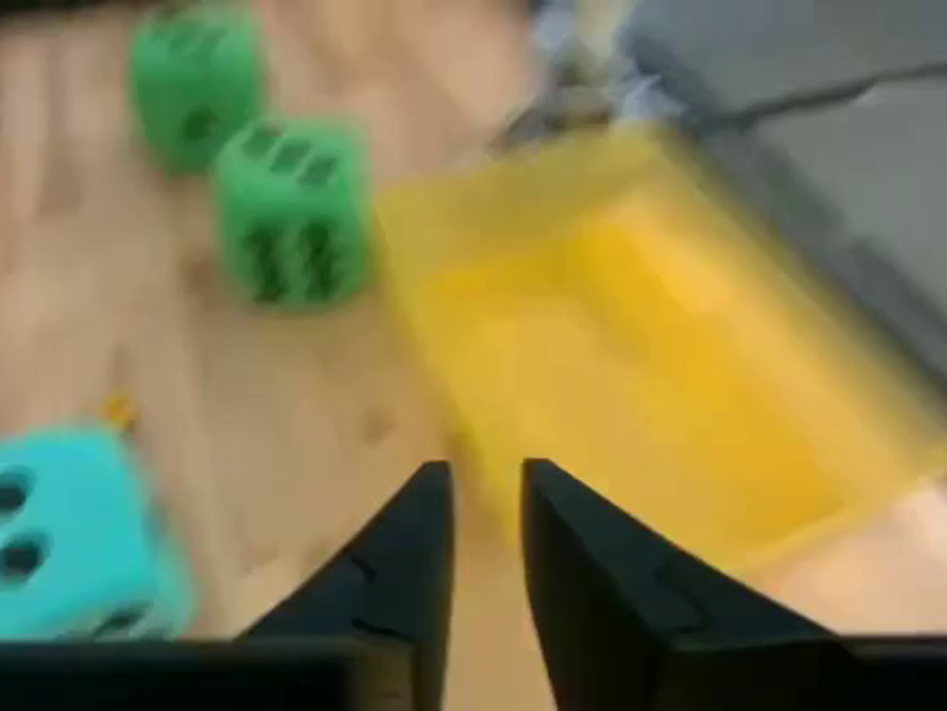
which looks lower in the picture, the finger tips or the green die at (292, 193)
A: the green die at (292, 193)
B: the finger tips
B
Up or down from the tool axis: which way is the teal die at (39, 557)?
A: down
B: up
A
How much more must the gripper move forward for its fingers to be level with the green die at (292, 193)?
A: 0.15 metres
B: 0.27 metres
B
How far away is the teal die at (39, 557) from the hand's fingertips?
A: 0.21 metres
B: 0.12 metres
A
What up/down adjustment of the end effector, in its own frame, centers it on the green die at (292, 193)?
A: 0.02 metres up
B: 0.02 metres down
A
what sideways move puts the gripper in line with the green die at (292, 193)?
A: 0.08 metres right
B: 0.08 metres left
B
